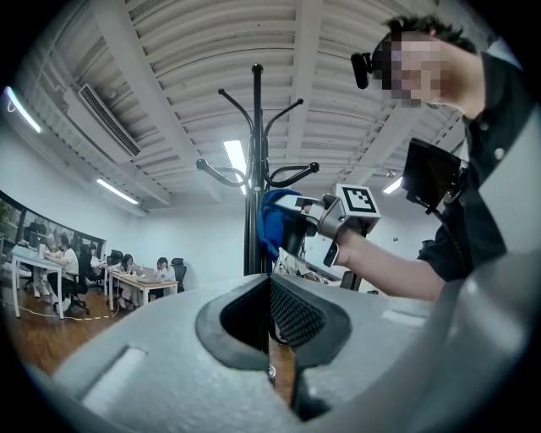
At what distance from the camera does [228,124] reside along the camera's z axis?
161.1 centimetres

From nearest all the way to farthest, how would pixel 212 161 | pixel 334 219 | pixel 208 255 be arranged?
pixel 334 219 < pixel 212 161 < pixel 208 255

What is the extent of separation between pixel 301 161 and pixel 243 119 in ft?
4.427

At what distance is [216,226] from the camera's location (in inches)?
118.31

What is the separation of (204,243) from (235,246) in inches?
30.74

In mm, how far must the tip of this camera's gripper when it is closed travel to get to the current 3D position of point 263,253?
103

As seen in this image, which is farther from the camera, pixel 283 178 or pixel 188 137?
pixel 283 178

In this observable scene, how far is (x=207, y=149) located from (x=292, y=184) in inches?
83.00

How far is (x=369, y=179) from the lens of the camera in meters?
2.906

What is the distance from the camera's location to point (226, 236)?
9.606ft

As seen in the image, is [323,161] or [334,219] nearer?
[334,219]

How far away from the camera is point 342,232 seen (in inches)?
7.23

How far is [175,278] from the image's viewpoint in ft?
7.609

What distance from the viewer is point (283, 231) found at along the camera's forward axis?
0.231 metres

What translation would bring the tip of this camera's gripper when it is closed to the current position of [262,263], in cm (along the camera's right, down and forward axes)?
(-2.1, 3.2, 9.4)

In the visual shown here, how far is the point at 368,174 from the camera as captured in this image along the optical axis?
221.3cm

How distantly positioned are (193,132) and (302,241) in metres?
2.310

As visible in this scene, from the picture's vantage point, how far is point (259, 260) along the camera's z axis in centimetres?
20.4

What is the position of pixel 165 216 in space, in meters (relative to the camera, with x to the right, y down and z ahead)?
(-3.024, 0.137, 3.071)

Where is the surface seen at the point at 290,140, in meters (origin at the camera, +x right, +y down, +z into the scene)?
(0.295, -1.053, 1.728)

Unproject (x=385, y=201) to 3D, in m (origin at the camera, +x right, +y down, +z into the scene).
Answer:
(3.558, -0.323, 3.138)

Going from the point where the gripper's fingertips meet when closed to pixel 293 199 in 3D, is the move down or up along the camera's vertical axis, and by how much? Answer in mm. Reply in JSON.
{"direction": "up", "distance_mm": 77}

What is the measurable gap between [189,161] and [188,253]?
86.18 inches

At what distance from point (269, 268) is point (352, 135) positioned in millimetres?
2538

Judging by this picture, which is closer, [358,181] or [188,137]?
[188,137]

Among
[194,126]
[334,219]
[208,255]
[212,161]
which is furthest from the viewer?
[208,255]

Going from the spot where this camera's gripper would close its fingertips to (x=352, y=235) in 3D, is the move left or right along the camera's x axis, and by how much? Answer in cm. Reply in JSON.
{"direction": "right", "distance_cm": 12.4}
